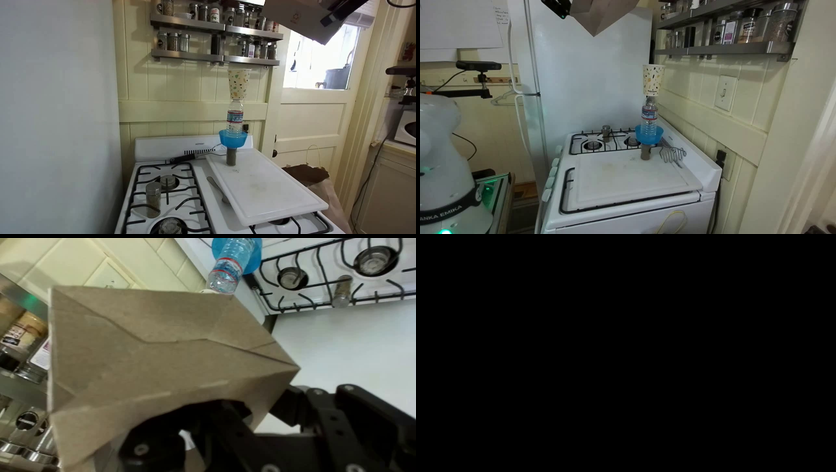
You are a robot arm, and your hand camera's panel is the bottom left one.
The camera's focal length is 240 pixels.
Determine whether the surface at (140, 351) is positioned at a distance of less than 6 in from the camera.
yep
Is the surface at (142, 253) in excess of 10 in from the lens?
yep
How far from the camera would you say the surface at (96, 273) is? In inches, please. Roughly is fine.
21
Tell me how far into the scene the surface at (169, 315) sits, measured from the camera. In inches, please. Roughly is fine.
5
depth from camera for the box at (172, 364)
In inches, please. Roughly is fine.
4
Estimate the camera's range to the surface at (146, 267). In inches, please. Roughly is fine.
24
In this picture, how far from the camera is the surface at (144, 285)? In inches, please. Roughly is fine.
24
